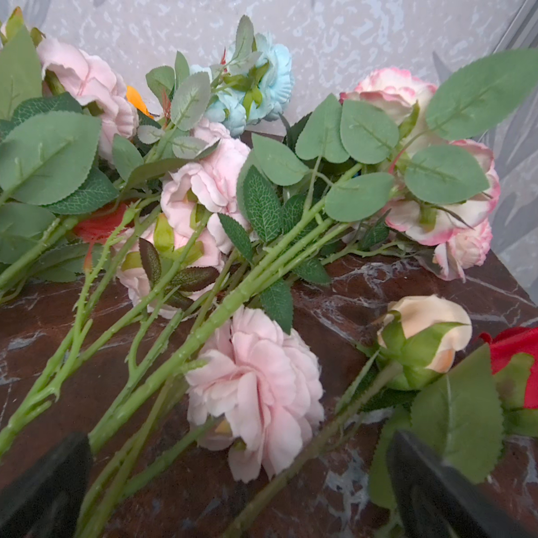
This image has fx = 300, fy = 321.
After the wrist spins the camera half a turn around its viewing axis, where would the frilly pink bloom be relative to the cream rosebud: left or right?
Options: left | right
right
Taking the top-left corner as the origin, which would have the maximum y pixel coordinate, the flowers located at (189, 223) or the cream rosebud?
Options: the flowers | the cream rosebud
the cream rosebud
For the longest reach from an image edge to the cream rosebud, should the arm enter from the left or right edge?
Options: right | left
left
If a torch held at the camera lights two identical objects, which ends up lit more weakly, the flowers located at (189, 223) or the frilly pink bloom?
Options: the frilly pink bloom | the flowers
the flowers
In pixel coordinates with the origin at the top-left and y increasing downward, which has the larger y value: the flowers located at (189, 223) or the cream rosebud?
Options: the flowers | the cream rosebud
the cream rosebud
If someone said the flowers located at (189, 223) is farther from the camera than the frilly pink bloom, would they be right or wrong?
Options: wrong | right
right
